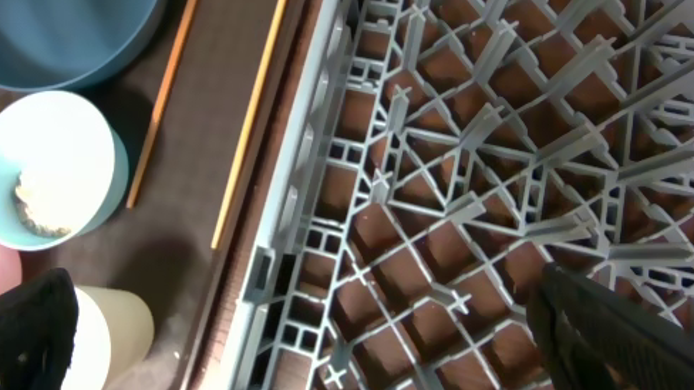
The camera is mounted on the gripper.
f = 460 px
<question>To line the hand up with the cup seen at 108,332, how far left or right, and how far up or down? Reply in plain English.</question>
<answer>4.4 inches left and 5.7 inches down, then it's aligned.</answer>
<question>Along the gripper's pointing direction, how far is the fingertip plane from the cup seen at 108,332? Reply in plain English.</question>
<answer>Around 4.9 inches forward.</answer>
